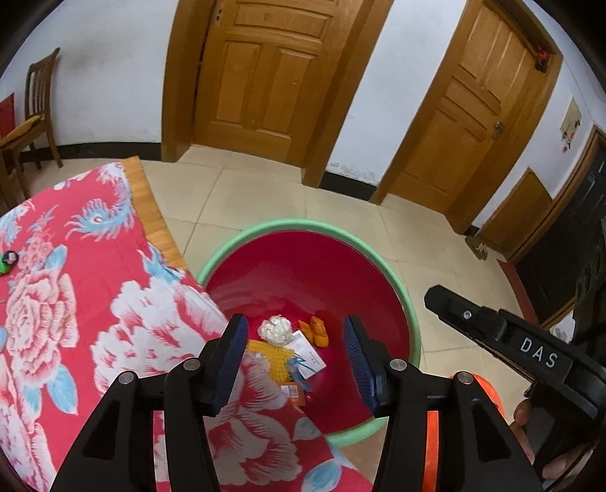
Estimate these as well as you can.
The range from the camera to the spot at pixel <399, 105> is 37.3 inches.
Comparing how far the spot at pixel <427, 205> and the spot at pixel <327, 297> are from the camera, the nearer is the spot at pixel <327, 297>.
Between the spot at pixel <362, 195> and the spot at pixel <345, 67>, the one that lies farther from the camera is the spot at pixel <362, 195>.
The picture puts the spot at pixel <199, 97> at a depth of 43.4 inches.
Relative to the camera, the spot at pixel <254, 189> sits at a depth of 47.2 inches.
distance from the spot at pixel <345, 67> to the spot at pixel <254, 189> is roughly 32.2 inches
